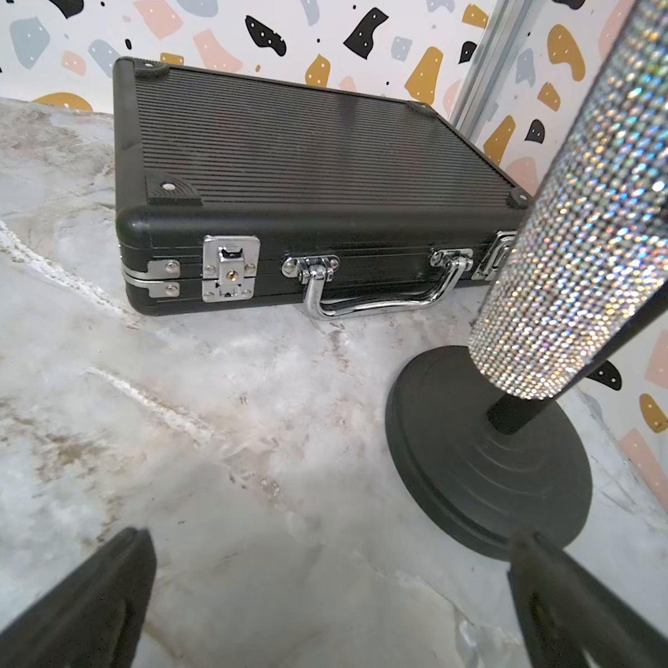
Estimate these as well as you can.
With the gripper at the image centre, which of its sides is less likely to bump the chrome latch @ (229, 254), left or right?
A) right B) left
A)
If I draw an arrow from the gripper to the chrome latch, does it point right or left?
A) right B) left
B)
